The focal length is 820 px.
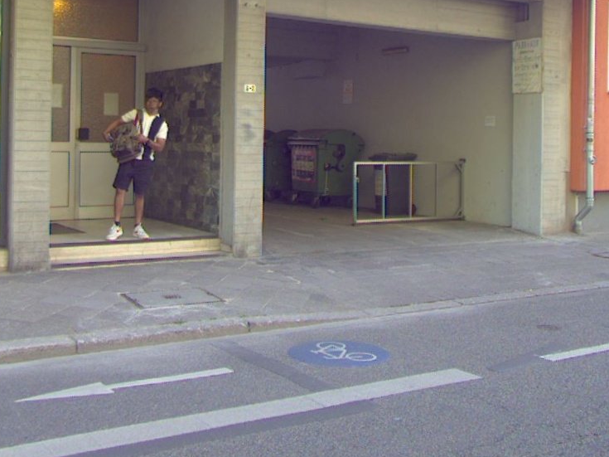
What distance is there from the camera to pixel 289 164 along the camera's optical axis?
52.5 feet

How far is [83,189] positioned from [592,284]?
21.1 feet

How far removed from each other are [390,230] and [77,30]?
16.5ft

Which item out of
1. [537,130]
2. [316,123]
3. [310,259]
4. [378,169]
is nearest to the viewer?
[310,259]

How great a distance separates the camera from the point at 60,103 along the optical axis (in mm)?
10639

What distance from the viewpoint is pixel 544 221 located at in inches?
497

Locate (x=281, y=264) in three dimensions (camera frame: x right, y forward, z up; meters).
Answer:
(-0.27, 9.03, -0.36)

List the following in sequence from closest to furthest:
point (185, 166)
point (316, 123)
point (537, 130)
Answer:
point (185, 166) → point (537, 130) → point (316, 123)

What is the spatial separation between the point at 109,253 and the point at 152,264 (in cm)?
64

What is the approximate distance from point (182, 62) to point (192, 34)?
42 cm

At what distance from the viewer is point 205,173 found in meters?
9.82

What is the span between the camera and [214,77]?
9.43 metres

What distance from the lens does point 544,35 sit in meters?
12.3

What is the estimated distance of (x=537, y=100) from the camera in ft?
40.4

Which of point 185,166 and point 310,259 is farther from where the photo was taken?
point 185,166

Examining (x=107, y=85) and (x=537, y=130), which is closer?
(x=107, y=85)

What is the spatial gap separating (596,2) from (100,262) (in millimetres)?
8619

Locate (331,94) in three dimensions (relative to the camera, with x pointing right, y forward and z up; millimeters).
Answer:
(533, 16587, 2635)

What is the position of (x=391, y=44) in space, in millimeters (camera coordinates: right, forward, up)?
(1586, 14972, 3253)

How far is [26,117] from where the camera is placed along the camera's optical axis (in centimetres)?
792

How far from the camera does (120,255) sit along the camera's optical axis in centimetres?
876

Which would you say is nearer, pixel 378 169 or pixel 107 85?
pixel 107 85

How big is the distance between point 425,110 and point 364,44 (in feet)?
6.77
